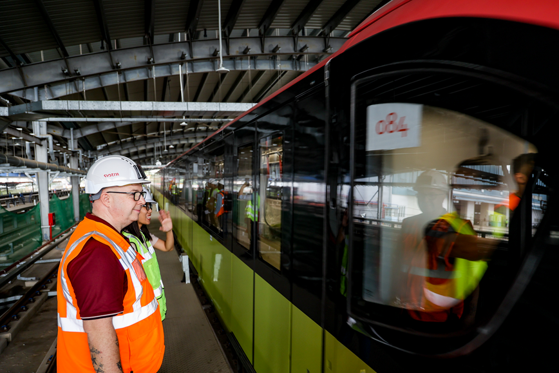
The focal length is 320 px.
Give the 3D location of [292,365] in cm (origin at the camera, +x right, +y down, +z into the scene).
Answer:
(10, 129, 229)

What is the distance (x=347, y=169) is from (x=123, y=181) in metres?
1.28

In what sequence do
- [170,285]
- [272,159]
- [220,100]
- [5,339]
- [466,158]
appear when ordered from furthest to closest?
[220,100] → [170,285] → [5,339] → [272,159] → [466,158]

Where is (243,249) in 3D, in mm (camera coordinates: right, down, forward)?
(-405, 702, 3531)

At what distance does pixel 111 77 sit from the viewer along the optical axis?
9859 mm

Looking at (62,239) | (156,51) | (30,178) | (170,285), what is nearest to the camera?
(170,285)

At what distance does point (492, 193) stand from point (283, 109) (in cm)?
174

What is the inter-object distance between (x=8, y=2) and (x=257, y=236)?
628 cm

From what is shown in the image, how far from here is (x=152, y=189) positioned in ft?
116

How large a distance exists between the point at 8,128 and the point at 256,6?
13501mm

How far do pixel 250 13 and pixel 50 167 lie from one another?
9.55m

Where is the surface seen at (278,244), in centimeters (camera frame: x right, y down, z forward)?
(-1, 48, 263)

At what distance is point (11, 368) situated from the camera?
425 cm

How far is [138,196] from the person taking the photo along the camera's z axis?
192 cm

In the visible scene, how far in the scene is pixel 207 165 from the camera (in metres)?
5.71

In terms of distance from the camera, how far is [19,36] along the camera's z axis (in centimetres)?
636

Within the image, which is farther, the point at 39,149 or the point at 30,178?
the point at 30,178

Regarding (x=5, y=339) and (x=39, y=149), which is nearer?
(x=5, y=339)

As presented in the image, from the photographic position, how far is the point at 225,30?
823 centimetres

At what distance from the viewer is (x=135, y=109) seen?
755cm

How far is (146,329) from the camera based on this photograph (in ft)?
5.83

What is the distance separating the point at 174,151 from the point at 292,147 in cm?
3557

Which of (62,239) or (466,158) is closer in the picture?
(466,158)
